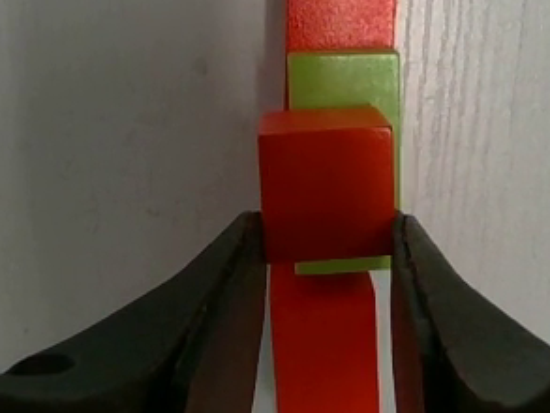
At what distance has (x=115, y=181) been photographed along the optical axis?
20.0 cm

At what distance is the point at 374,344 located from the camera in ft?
0.568

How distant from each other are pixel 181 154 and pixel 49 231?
4.1 centimetres

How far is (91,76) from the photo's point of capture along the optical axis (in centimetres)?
19.1

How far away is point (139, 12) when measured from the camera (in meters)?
0.186

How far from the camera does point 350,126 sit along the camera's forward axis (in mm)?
135

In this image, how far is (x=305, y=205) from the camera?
0.139 meters

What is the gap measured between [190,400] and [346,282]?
0.282 ft

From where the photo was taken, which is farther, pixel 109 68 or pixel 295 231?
pixel 109 68

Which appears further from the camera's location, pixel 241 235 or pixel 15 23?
pixel 15 23

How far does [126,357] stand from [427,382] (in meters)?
0.032

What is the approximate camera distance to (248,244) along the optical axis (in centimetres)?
13.1

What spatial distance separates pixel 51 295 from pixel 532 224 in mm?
135

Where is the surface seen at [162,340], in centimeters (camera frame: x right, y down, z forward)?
(-1.3, 1.5, 8.8)

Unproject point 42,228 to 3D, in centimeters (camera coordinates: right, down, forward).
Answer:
(-6.1, 0.5, 20.3)

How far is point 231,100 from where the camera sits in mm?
193

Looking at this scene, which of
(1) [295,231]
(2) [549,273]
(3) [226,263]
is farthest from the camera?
(2) [549,273]

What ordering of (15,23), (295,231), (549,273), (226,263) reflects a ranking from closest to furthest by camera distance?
(226,263), (295,231), (15,23), (549,273)

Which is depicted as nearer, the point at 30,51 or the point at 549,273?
the point at 30,51

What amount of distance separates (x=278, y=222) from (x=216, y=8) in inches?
2.84

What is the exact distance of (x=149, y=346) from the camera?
0.086 m

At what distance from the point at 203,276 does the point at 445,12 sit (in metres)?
0.112

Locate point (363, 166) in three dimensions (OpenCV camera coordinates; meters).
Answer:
(0.017, -0.008, 0.136)
